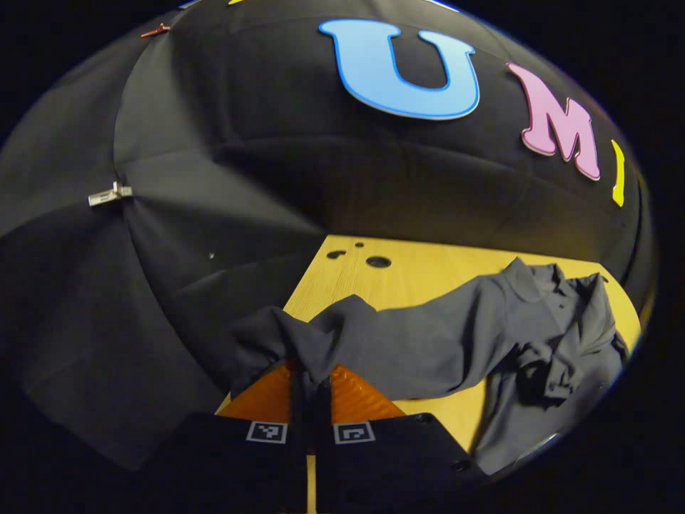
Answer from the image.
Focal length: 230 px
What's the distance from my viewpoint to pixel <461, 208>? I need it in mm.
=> 481 mm
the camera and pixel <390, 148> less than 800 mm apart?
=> yes
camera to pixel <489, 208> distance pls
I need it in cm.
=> 46.2 cm
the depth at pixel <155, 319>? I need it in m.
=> 0.370 m
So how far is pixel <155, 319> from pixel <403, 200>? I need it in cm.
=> 65.0 cm
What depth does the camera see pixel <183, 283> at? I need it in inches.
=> 17.6 in
